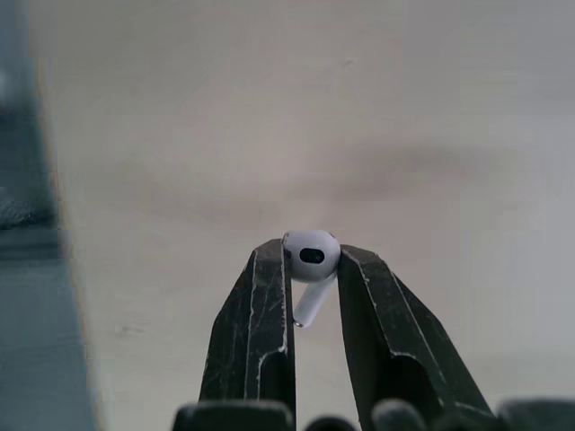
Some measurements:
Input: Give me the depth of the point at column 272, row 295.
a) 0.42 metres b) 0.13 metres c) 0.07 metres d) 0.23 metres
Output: c)
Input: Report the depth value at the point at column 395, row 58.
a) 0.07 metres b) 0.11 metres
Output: b)
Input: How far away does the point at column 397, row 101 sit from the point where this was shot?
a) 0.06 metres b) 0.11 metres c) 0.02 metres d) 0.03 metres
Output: b)
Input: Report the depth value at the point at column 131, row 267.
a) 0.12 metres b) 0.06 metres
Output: a)
